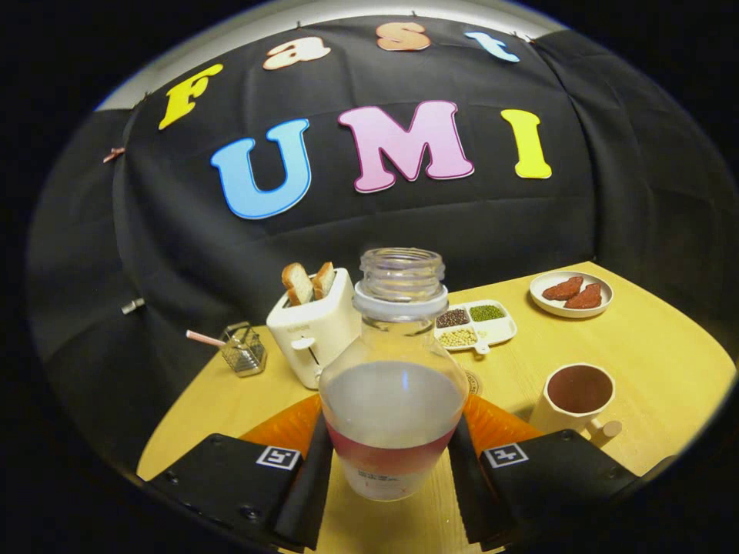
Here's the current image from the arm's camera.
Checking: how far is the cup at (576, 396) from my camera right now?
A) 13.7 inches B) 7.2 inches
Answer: B
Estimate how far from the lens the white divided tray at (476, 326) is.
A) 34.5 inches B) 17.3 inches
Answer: B
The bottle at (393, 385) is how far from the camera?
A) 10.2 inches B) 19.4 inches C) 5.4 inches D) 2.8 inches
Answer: D
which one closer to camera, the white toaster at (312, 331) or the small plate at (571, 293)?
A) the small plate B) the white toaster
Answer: B
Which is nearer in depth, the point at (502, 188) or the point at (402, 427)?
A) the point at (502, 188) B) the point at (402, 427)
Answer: B
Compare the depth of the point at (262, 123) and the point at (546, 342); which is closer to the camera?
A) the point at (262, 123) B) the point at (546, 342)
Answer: B
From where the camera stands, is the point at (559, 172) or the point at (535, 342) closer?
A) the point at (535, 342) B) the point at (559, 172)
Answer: A
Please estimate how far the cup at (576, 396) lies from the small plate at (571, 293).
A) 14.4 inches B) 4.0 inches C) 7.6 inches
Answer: A
